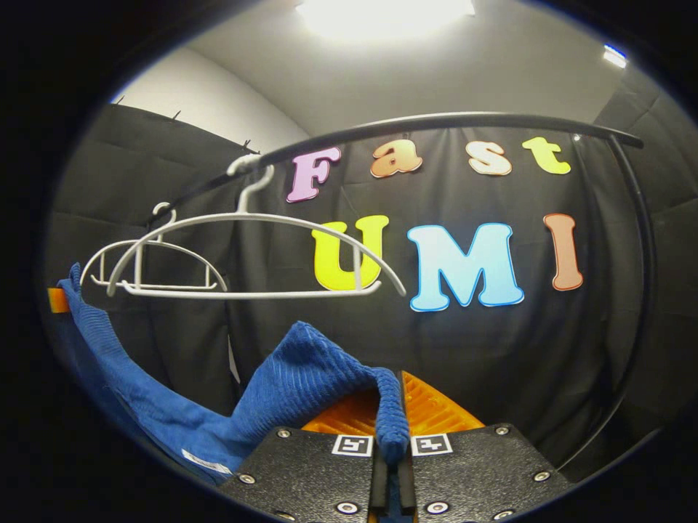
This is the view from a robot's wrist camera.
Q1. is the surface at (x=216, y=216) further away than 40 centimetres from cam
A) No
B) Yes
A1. A

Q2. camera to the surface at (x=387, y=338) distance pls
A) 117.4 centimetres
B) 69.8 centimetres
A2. B

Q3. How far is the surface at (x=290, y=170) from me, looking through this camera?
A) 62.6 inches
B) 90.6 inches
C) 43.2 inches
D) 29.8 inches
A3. C

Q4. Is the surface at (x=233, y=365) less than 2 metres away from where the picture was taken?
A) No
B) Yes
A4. B

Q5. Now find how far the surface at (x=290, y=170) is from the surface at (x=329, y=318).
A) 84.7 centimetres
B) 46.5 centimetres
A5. A

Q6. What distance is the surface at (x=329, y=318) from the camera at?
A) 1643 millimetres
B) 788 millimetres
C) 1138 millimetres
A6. B

